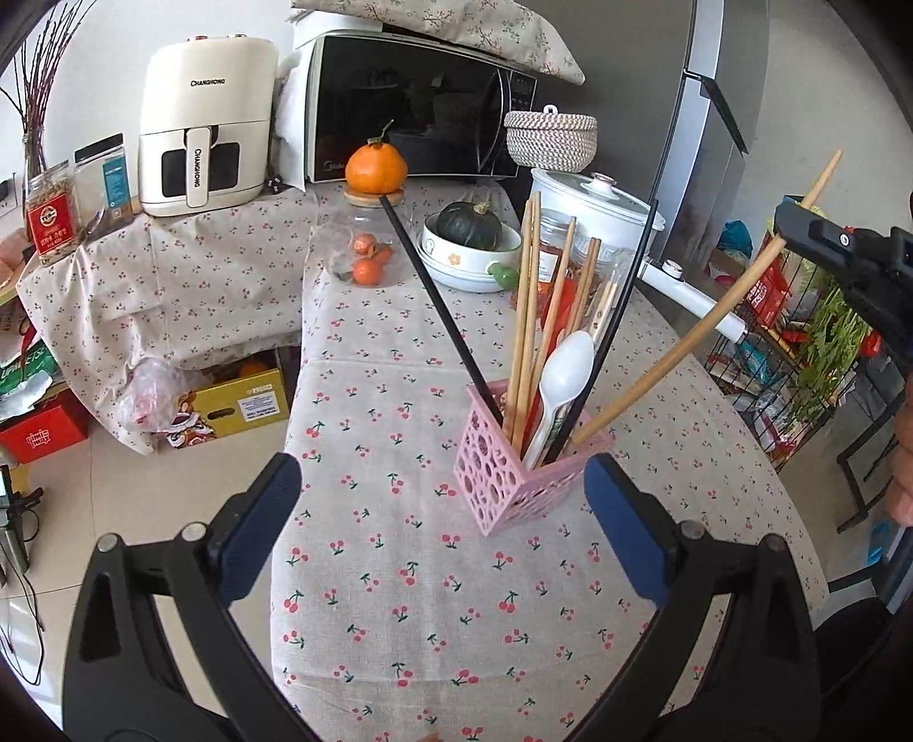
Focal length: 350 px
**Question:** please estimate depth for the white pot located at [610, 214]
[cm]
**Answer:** It's 40.9 cm away.

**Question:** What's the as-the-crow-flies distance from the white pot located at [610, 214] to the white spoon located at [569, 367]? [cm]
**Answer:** They're about 31.6 cm apart.

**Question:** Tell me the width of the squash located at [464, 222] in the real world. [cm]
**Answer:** Maybe 9.6 cm.

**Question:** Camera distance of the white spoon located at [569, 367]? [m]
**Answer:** About 0.216 m from the camera.

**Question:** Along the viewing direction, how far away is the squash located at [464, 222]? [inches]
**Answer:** Approximately 18.3 in.

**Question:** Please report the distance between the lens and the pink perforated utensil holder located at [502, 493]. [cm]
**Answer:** Roughly 21.1 cm from the viewpoint.

